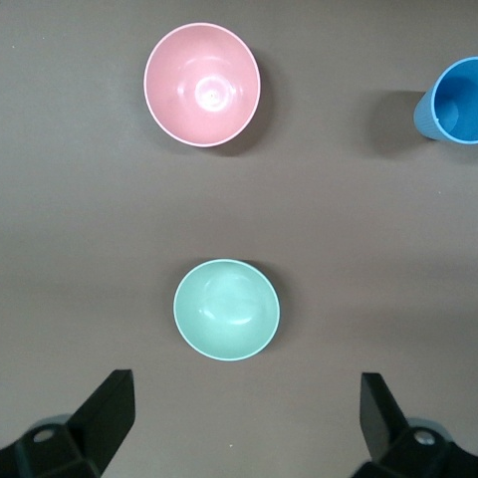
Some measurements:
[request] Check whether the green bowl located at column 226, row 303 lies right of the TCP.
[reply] No
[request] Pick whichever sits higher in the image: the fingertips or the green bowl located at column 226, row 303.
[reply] The green bowl located at column 226, row 303
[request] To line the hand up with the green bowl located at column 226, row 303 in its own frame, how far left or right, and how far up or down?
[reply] Left: 5.5 cm and down: 7.0 cm
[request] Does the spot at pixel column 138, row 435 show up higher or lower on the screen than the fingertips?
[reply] Lower
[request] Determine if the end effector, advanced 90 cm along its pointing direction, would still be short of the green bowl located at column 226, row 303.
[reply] No
